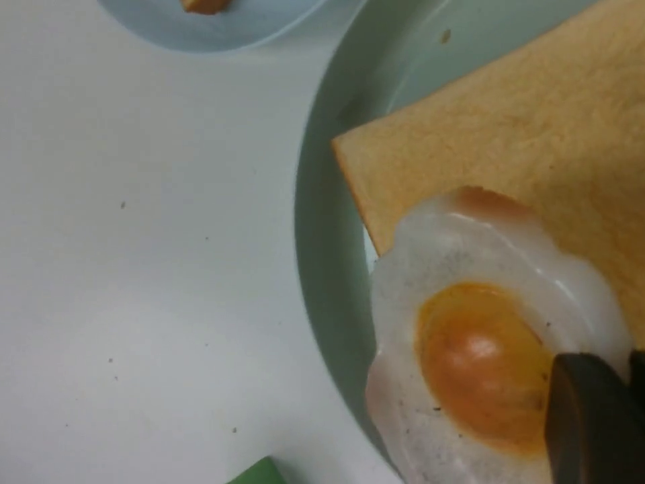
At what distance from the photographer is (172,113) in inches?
10.36

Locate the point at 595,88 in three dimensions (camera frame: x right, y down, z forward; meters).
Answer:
(0.065, -0.037, 0.143)

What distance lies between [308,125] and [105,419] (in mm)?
218

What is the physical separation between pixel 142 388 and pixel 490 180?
21.7cm

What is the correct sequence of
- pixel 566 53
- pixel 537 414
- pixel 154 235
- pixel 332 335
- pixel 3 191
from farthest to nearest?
pixel 3 191, pixel 154 235, pixel 332 335, pixel 566 53, pixel 537 414

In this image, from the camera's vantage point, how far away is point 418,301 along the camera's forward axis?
143mm

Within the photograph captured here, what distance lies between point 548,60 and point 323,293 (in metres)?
0.104

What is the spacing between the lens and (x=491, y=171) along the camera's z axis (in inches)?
6.28

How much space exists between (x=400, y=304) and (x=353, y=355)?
0.067 metres

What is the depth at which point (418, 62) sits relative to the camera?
0.609 ft

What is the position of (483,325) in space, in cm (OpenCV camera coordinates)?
(3.4, 1.7, 12.6)

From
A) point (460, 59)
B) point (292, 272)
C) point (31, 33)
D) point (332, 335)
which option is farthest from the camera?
point (31, 33)

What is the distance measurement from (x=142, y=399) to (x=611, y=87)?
0.842 feet

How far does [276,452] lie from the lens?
259 millimetres

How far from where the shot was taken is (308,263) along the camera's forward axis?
0.207 m

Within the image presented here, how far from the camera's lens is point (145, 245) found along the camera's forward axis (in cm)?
28.8

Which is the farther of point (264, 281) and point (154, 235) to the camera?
point (154, 235)

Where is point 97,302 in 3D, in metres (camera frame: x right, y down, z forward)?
(-0.113, 0.031, 0.317)

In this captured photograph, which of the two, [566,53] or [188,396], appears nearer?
[566,53]

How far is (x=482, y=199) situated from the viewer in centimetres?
12.9

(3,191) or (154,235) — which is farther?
(3,191)

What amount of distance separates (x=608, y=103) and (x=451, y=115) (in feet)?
0.131

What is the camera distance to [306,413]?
0.804 feet
